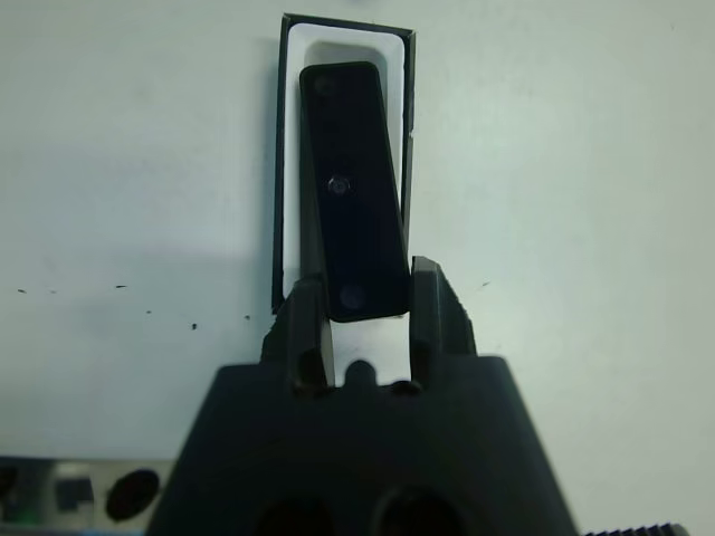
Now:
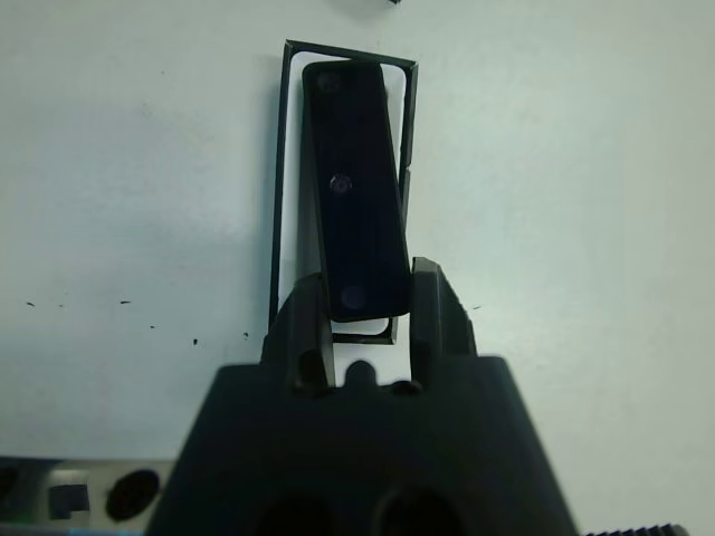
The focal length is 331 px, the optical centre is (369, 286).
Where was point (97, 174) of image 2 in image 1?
[93, 158]
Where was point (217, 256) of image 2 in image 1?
[216, 237]
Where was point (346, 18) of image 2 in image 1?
out of view
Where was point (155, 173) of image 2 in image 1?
[153, 154]
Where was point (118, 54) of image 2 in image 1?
[116, 40]
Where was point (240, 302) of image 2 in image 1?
[242, 284]
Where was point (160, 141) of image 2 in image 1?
[157, 122]
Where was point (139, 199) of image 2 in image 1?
[135, 181]
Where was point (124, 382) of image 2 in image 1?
[119, 375]
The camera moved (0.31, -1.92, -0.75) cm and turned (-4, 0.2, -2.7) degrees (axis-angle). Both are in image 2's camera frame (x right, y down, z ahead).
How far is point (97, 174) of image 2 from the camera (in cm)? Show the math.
Same point in image 1: (93, 158)
Lens distortion: small
With the camera's turn undone = (93, 158) rotated by (4, -0.2, 2.7) degrees = (89, 117)
Disparity in y = 117 − 174 = -57 px
Pixels from centre = 117 − 286 = -169 px
Depth = (focal length × move down − pixels from centre × move ahead) ÷ disparity = (331 × (-1.92) − (-169) × (-0.75)) ÷ (-57) = (-635.52 − 126.75) ÷ (-57) = -762.27 ÷ (-57) = 13.4 cm
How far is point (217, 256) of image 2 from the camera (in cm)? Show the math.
Same point in image 1: (216, 237)
Lens distortion: small
With the camera's turn undone = (216, 237) rotated by (4, -0.2, 2.7) degrees = (216, 206)
Disparity in y = 206 − 256 = -50 px
Pixels from centre = 206 − 286 = -80 px
Depth = (focal length × move down − pixels from centre × move ahead) ÷ disparity = (331 × (-1.92) − (-80) × (-0.75)) ÷ (-50) = (-635.52 − 60) ÷ (-50) = -695.52 ÷ (-50) = 13.9 cm
